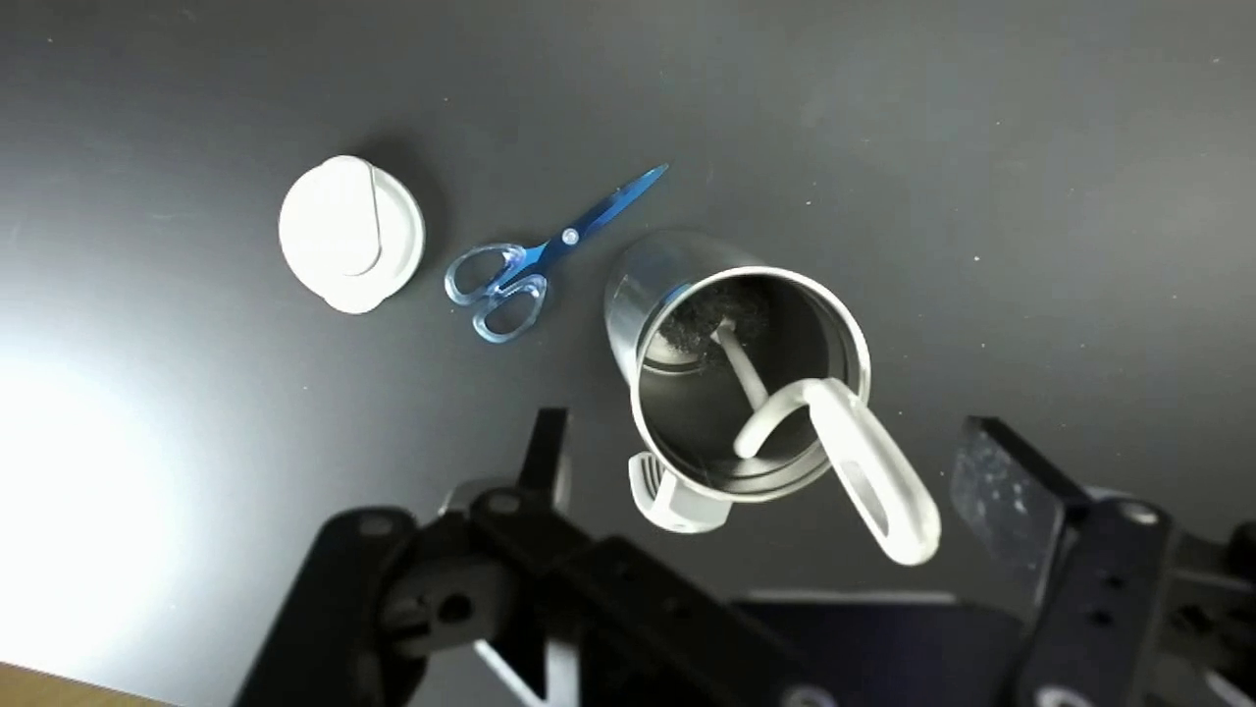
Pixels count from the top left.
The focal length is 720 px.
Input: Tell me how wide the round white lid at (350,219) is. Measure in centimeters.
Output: 9 cm
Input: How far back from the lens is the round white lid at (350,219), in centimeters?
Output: 44 cm
